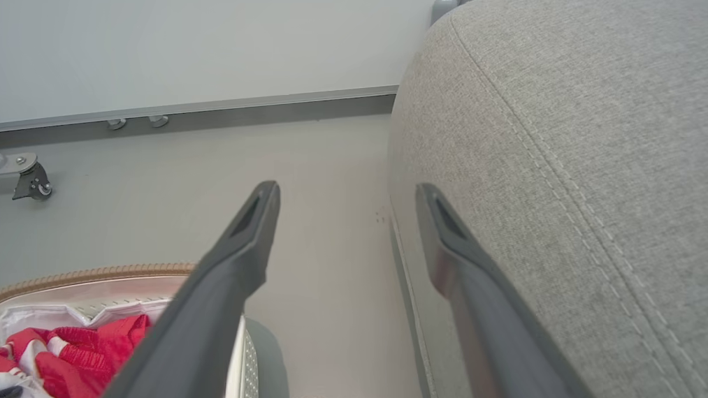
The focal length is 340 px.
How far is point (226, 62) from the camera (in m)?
0.594
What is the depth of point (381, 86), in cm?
64.7
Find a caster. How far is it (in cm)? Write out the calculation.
Location: (35, 186)
Edges: (32, 197), (34, 163)
Apparent size = sqrt((34 - 32)^2 + (197 - 163)^2) = 34 px
True size ≈ 6.0 cm
Distance from the camera = focal length * true size / apparent size = 340 * 6.0 / 34 = 60.0 cm
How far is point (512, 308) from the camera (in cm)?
6.6
